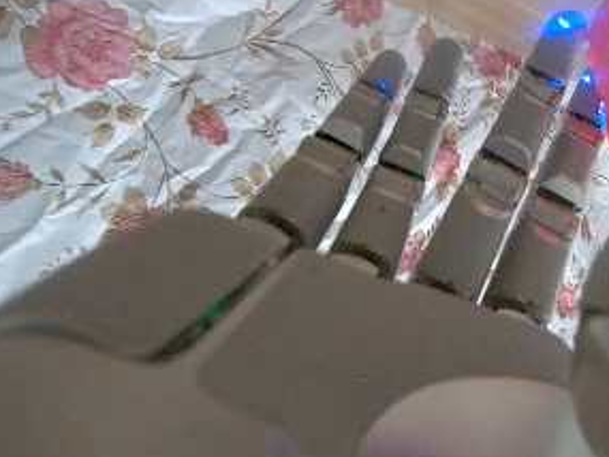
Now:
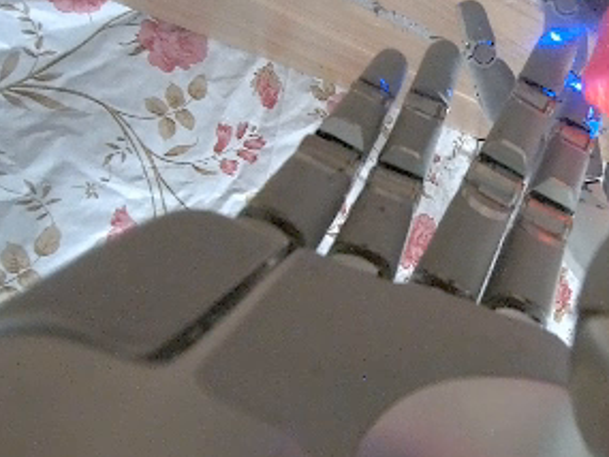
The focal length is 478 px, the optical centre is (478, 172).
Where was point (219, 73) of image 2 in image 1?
[391, 29]
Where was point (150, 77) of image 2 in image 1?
[343, 33]
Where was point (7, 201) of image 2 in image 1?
[251, 130]
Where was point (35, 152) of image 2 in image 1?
[268, 92]
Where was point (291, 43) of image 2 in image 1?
[453, 1]
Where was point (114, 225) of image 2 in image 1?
hidden
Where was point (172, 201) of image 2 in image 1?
hidden
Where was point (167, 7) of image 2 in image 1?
out of view
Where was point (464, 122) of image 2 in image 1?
hidden
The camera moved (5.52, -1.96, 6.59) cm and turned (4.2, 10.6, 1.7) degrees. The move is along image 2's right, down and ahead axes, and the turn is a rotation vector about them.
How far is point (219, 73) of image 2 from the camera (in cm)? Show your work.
Match in image 1: (391, 29)
Lens distortion: small, but non-square pixels can throw off triangulation
Depth ≈ 50.9 cm
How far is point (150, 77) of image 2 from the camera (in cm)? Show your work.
Match in image 1: (343, 33)
Lens distortion: small, but non-square pixels can throw off triangulation
Depth ≈ 46.7 cm
